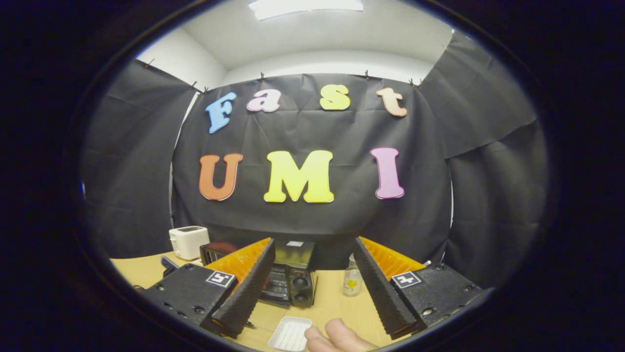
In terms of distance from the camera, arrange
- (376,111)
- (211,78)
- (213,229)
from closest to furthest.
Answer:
1. (213,229)
2. (376,111)
3. (211,78)

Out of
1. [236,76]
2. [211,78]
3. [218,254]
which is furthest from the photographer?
[236,76]

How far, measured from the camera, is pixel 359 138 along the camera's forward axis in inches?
31.85

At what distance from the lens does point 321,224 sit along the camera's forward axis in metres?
0.73

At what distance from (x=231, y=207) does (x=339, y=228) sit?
575mm

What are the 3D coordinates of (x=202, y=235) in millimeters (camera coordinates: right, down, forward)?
(-584, 338, 625)

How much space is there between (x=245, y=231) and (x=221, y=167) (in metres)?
0.43

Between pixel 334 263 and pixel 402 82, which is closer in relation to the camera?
pixel 334 263

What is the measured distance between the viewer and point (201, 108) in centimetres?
89.3

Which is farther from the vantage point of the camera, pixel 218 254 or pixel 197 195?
pixel 197 195

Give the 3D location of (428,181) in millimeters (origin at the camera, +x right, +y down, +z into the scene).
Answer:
(645, 13, 703)

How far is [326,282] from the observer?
1.596ft

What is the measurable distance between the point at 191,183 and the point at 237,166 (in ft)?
1.12

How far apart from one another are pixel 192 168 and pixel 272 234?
2.264 feet

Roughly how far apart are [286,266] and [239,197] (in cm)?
57.4

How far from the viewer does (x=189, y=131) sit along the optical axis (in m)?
0.83

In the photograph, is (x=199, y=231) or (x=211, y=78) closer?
(x=199, y=231)

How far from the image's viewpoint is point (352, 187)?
75.6 centimetres

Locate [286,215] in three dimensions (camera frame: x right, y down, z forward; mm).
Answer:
(-133, 205, 755)

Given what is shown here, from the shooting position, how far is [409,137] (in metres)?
0.77

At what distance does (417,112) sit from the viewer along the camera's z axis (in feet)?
2.61

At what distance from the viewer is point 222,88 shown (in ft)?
3.12

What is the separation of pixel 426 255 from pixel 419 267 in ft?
2.96
